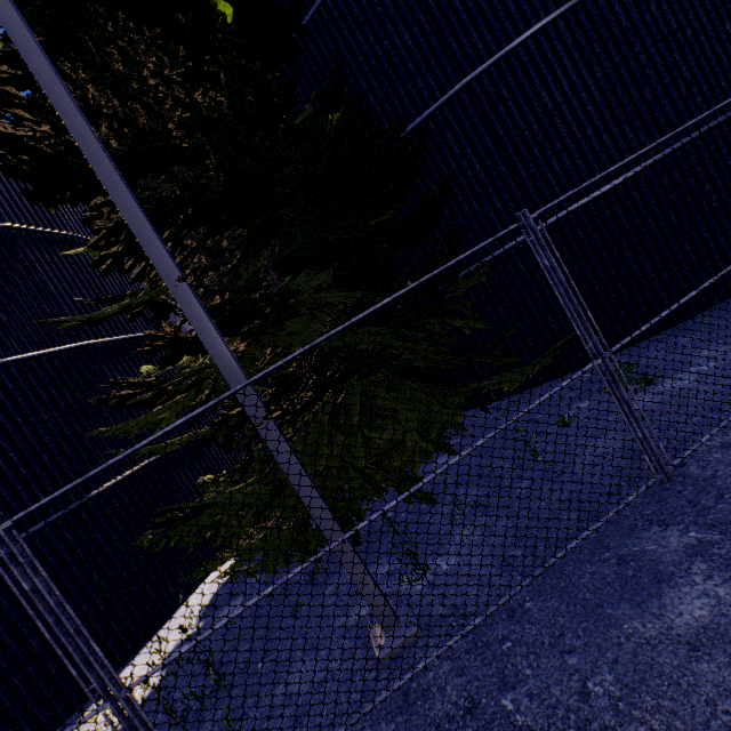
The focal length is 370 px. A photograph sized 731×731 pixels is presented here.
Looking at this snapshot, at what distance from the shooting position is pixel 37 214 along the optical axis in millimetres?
9094

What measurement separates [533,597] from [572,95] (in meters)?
8.10

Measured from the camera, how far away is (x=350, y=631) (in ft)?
14.2

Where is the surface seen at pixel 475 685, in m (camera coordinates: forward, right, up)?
(2.99, 0.90, -2.62)

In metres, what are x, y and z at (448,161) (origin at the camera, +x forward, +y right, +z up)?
(7.42, 1.68, 4.14)

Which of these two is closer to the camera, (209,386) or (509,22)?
(209,386)

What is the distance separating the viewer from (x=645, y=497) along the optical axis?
12.4 feet

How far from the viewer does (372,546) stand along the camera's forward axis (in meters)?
5.75

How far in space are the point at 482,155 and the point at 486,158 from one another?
0.08 metres

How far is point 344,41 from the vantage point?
7453 millimetres

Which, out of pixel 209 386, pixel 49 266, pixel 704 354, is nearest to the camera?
pixel 209 386

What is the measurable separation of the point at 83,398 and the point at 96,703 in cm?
685

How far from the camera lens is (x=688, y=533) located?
318 centimetres

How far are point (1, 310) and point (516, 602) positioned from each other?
33.8 feet

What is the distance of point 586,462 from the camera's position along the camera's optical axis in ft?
15.8

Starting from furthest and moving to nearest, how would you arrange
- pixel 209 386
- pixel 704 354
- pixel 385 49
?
pixel 385 49 > pixel 704 354 > pixel 209 386

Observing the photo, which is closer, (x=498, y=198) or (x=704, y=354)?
(x=704, y=354)

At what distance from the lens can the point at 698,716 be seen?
2178mm

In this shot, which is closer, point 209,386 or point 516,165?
point 209,386

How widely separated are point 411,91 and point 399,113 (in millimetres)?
427

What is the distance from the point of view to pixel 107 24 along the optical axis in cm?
369

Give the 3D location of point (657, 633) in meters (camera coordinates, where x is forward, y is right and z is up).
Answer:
(2.64, 2.11, -1.93)

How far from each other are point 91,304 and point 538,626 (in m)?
11.0
